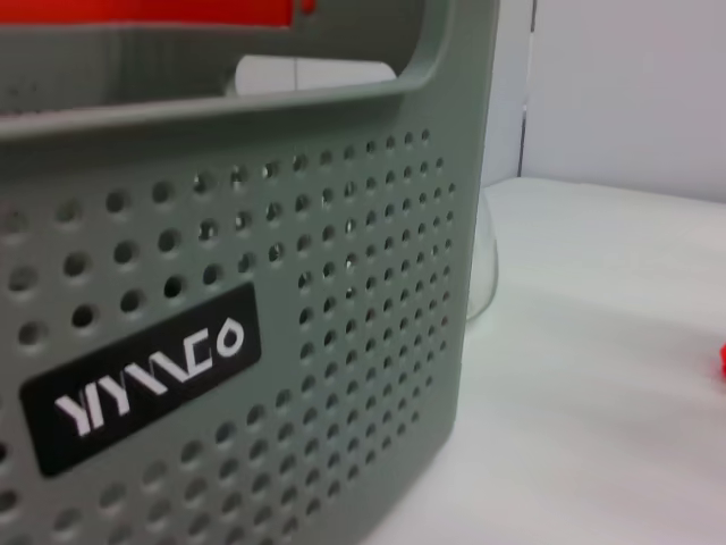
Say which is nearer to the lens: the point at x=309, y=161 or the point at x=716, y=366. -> point at x=309, y=161
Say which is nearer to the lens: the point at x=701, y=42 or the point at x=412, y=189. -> point at x=412, y=189
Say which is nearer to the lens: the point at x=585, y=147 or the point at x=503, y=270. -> point at x=503, y=270
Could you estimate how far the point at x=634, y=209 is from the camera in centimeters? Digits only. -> 70.7
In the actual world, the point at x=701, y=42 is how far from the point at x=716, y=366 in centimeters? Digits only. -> 46.7
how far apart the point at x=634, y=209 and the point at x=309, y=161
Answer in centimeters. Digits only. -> 61.0
